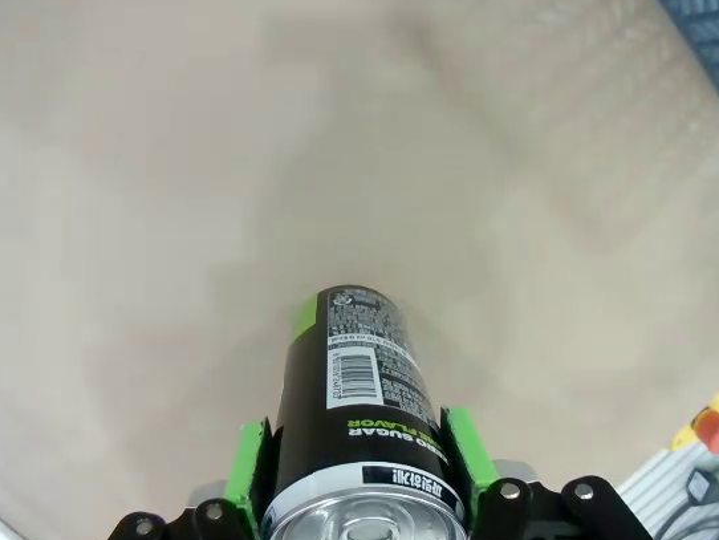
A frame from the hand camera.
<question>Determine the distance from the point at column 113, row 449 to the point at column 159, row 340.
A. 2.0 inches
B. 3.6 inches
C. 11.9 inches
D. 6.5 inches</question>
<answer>B. 3.6 inches</answer>
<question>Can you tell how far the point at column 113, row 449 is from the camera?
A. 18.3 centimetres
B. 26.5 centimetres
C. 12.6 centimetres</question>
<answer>B. 26.5 centimetres</answer>
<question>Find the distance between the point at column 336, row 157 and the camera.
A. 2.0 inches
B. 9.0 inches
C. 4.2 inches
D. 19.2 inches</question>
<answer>B. 9.0 inches</answer>
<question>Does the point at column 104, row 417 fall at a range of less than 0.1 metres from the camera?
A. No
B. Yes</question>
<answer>A. No</answer>
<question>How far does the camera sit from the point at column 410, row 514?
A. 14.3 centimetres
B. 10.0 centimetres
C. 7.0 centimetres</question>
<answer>B. 10.0 centimetres</answer>
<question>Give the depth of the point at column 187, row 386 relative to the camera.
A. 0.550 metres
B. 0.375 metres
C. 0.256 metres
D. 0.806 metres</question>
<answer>C. 0.256 metres</answer>
